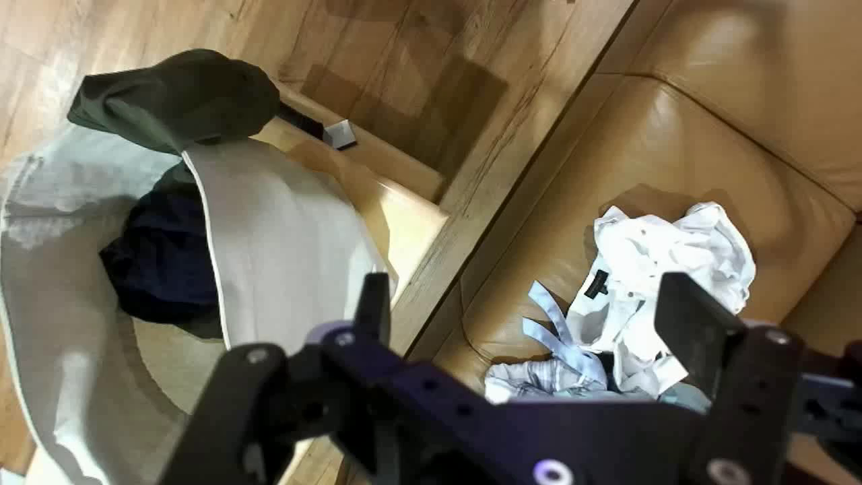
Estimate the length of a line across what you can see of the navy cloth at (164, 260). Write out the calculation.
Real size ~ 18.6 cm
Edge pixels: (140, 200), (188, 321)
Size in the image = sqrt((188 - 140)**2 + (321 - 200)**2) = 130 px
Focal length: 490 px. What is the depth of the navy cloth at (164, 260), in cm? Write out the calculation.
Depth = focal length * real size / size in the image = 490 * 18.6 / 130 = 70.1 cm
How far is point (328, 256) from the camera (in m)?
0.74
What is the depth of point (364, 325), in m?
0.12
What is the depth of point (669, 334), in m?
0.15
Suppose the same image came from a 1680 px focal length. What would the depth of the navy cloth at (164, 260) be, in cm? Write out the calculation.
Depth = focal length * real size / size in the image = 1680 * 18.6 / 130 = 240.4 cm
